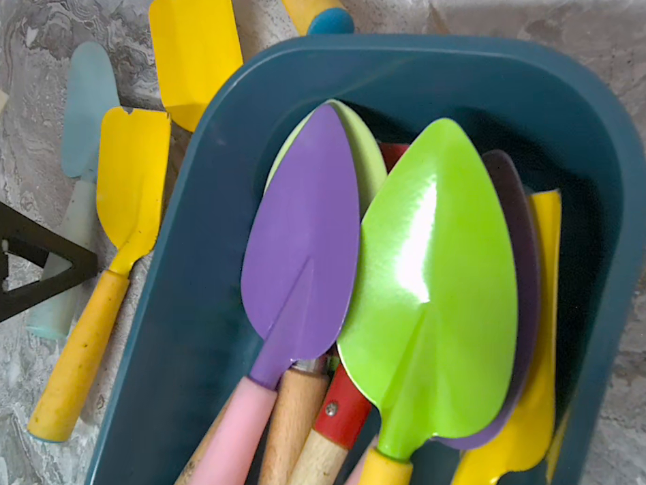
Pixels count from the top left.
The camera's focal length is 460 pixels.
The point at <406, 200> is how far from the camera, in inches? 6.4 in.
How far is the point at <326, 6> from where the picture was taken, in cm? 22.2 cm.
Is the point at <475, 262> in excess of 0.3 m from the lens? No.
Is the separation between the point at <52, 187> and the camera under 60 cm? Yes.
